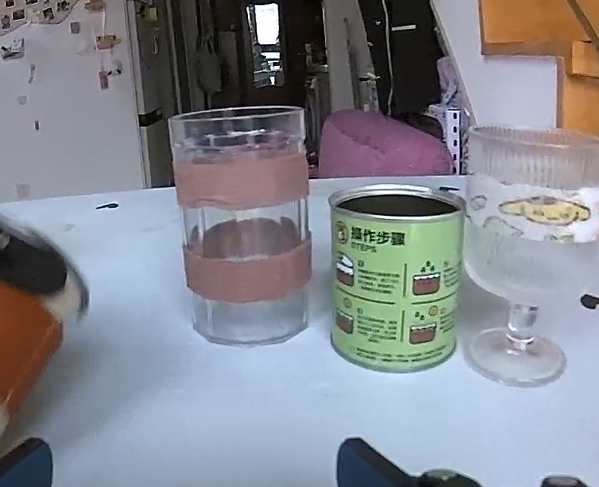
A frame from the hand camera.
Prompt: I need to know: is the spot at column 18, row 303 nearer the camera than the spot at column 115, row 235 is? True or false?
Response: true

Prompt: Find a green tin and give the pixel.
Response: column 397, row 280

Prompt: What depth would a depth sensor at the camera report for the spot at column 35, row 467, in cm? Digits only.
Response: 10.4

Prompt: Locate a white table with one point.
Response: column 263, row 426

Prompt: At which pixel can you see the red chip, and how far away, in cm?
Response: not in view

